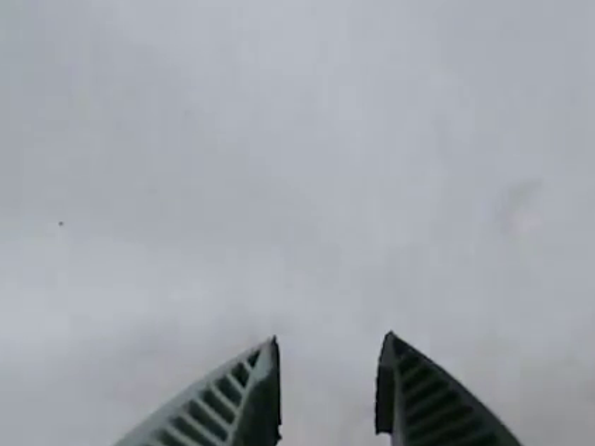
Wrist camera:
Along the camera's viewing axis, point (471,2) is 5.5 in out.
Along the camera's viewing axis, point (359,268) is 5.8 in out.
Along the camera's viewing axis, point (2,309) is 5.8 in out.
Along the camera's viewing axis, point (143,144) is 5.6 in out.
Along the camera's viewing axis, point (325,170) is 5.7 in out.
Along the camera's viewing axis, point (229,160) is 5.7 in out.
